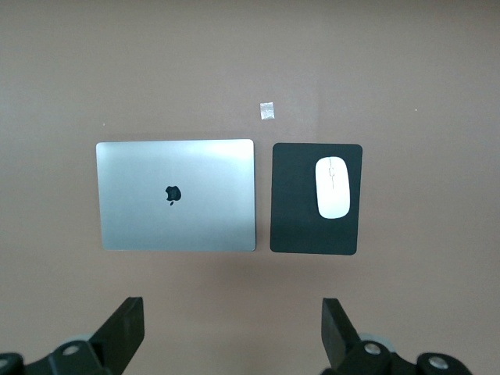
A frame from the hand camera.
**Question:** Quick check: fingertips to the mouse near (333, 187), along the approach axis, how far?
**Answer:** 37.8 cm

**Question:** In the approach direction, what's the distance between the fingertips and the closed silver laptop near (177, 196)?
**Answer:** 41.4 cm

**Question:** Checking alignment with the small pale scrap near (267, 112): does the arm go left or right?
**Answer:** right

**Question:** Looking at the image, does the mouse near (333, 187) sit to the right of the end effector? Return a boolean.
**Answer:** true

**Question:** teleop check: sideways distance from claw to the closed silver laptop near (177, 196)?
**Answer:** 13.2 cm left

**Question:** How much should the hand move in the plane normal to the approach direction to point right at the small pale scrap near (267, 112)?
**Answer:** 3.7 cm right, then 17.1 cm up

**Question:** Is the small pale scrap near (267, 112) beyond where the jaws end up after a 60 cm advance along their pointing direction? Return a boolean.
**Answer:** false

